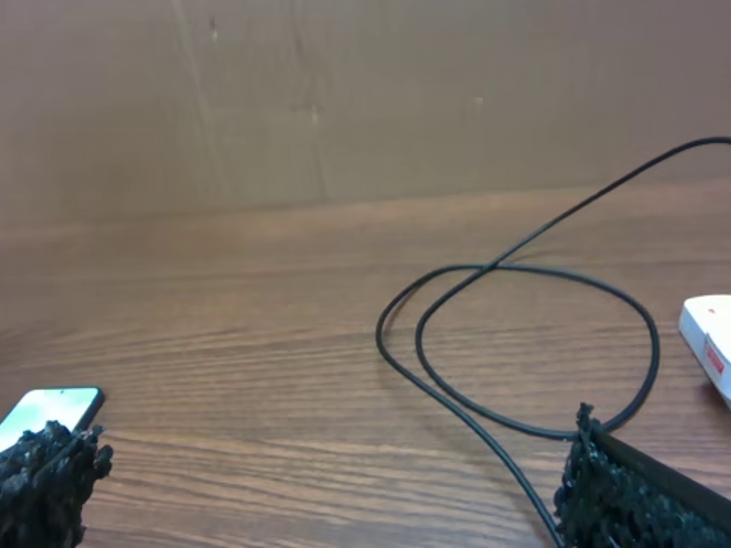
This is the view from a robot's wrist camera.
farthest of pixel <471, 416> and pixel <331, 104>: Pixel <331, 104>
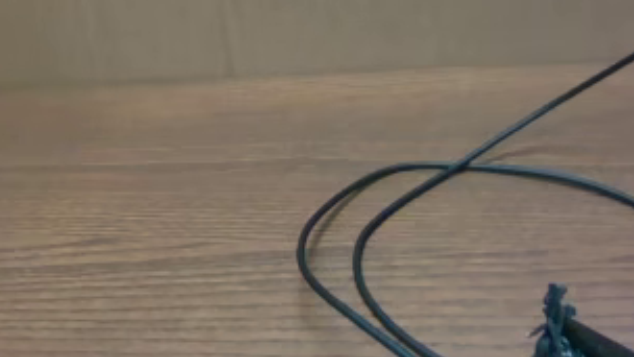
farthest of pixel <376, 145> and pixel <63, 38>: Pixel <63, 38>
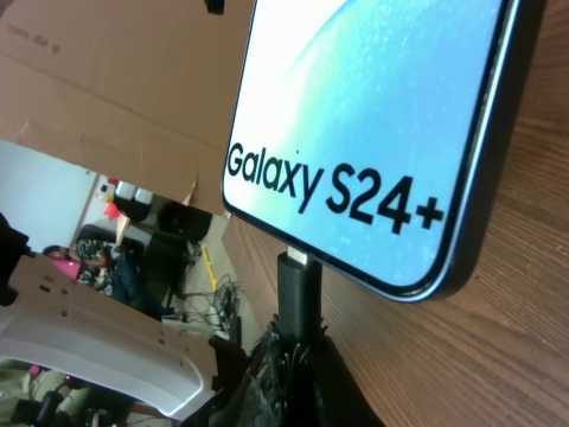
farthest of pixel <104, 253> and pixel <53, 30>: Pixel <104, 253>
